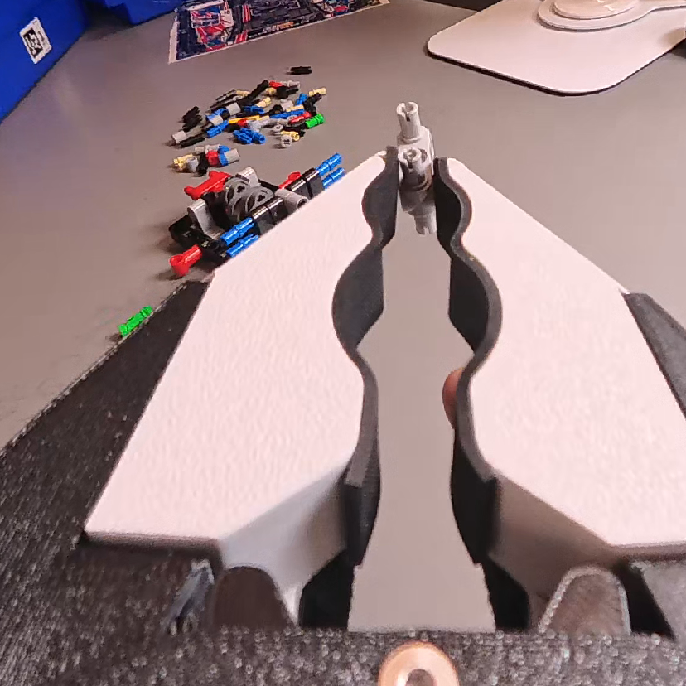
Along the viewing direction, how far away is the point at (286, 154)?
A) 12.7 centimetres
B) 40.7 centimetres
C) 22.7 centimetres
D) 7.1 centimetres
B)

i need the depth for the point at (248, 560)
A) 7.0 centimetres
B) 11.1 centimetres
A)

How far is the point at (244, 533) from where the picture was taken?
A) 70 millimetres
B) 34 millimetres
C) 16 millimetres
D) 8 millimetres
A)

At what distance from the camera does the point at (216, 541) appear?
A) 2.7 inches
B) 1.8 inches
A)

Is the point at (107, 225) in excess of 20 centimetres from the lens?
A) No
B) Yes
B)

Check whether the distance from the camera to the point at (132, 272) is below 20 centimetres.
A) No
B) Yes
A)

